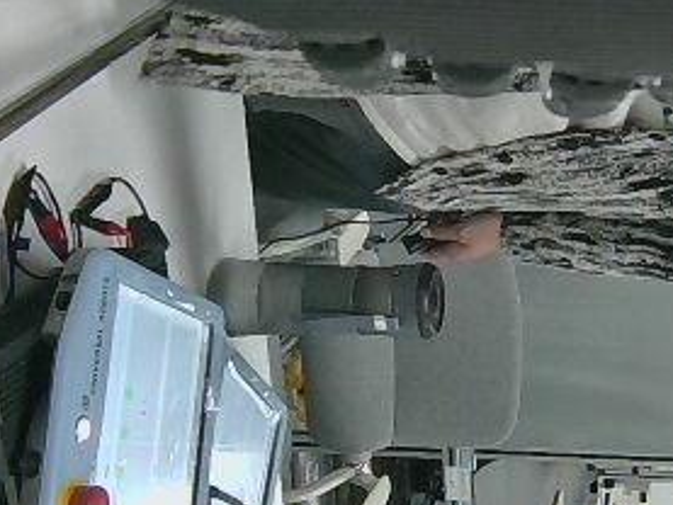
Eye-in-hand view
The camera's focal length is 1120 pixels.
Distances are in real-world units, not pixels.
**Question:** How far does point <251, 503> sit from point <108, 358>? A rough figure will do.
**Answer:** 13 inches

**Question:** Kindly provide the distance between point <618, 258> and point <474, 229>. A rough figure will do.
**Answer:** 7 inches

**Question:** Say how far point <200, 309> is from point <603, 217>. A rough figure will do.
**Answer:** 21 inches

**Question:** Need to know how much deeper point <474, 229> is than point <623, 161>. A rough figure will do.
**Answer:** 9 inches

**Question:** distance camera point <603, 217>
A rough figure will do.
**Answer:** 50 inches

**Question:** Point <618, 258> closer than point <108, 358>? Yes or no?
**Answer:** no

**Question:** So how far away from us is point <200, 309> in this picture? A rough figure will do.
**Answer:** 37 inches

